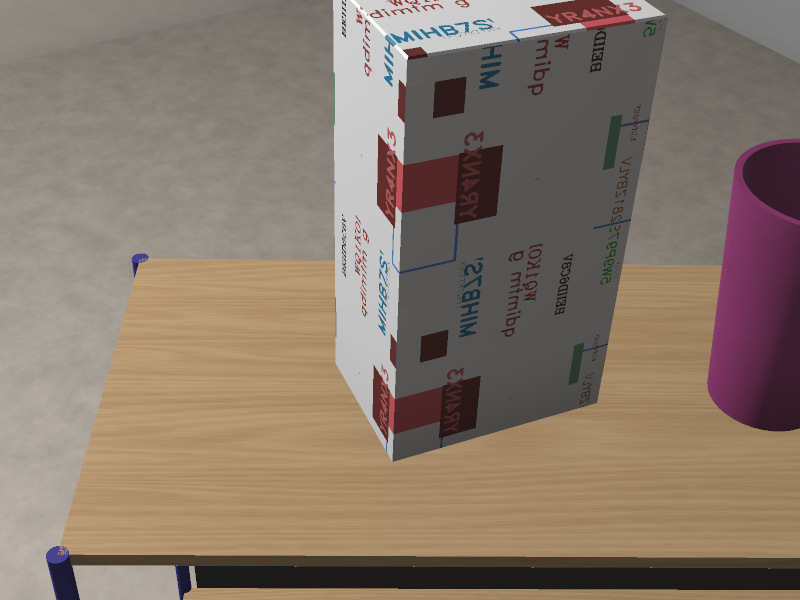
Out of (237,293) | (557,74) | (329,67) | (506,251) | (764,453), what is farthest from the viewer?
(329,67)

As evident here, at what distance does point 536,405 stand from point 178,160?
2.446 meters

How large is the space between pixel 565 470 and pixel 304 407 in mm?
114

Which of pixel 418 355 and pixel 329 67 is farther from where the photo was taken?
pixel 329 67

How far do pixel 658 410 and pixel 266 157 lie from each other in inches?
95.39

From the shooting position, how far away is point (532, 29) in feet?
1.221

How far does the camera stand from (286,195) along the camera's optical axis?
2703 millimetres

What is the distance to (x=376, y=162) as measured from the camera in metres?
0.400

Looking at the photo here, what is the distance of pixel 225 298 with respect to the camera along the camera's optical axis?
54.6 centimetres

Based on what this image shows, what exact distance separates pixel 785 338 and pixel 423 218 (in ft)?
0.526

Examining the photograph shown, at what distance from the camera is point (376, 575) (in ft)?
4.568

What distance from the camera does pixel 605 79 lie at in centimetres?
39.0

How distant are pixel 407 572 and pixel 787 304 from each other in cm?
100.7

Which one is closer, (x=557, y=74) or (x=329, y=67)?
(x=557, y=74)

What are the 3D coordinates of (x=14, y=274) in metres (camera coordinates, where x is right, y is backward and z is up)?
(-0.824, -2.424, 0.055)

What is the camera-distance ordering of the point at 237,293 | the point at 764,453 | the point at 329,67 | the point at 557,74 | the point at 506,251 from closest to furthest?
the point at 557,74, the point at 506,251, the point at 764,453, the point at 237,293, the point at 329,67

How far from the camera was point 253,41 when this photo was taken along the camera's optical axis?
336.5 cm

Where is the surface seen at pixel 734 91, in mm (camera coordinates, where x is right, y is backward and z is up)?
(944, -3201, 589)

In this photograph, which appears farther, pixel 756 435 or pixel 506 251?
pixel 756 435

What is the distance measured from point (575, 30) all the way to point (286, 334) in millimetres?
215

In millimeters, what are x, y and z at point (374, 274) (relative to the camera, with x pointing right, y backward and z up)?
(-10, -430, 10)

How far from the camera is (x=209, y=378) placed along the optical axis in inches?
19.68

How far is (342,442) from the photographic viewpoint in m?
0.471
